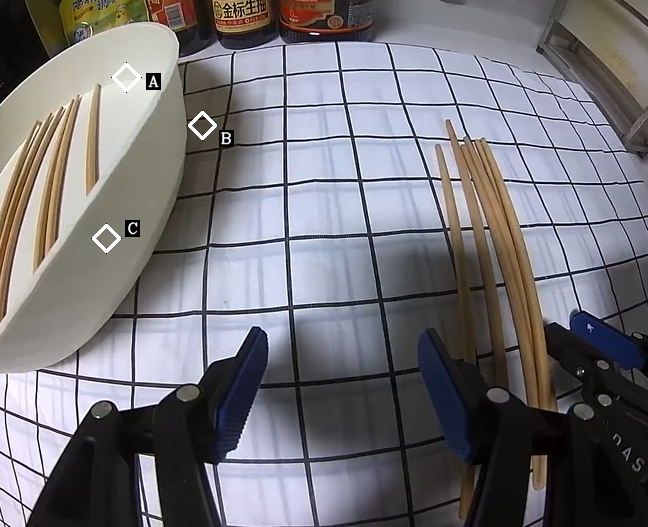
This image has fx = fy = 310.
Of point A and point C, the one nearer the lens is point C.
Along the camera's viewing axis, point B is 0.212 meters out.
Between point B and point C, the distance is 0.142 meters.
